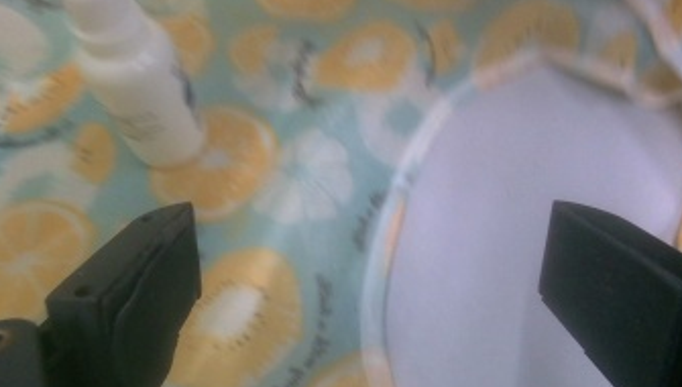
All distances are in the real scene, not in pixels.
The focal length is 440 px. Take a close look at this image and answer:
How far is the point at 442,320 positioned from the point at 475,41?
4.85 inches

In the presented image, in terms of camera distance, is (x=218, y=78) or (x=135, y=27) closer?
(x=135, y=27)

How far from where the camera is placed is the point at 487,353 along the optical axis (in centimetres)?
14.3

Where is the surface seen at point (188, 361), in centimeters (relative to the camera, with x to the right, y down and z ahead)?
(-4.5, 5.0, 12.9)

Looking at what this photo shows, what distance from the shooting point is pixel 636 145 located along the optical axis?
18.2 cm

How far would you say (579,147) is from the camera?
0.598 feet

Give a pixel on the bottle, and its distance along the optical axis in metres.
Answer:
(137, 76), 0.136 metres

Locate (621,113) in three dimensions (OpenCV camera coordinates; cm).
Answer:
(11.9, -3.4, 19.0)

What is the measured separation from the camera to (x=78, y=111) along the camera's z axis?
0.600 feet

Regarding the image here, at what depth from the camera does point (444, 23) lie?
0.662 ft

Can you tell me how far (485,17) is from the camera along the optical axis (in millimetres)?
201

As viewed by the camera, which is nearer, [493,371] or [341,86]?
[493,371]

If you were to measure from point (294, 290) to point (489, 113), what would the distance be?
0.370 feet

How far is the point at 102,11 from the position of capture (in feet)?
0.404

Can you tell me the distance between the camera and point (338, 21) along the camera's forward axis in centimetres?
21.0

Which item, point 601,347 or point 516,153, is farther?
point 516,153

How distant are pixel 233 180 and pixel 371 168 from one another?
5.2cm
